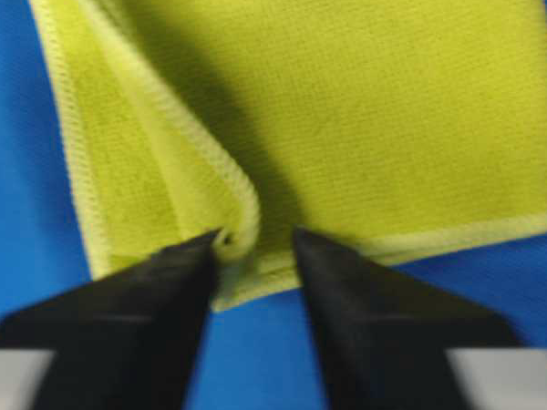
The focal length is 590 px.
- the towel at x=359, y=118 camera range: 17.2 cm.
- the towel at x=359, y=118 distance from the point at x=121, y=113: 7.1 cm.
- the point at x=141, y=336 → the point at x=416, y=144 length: 11.2 cm.
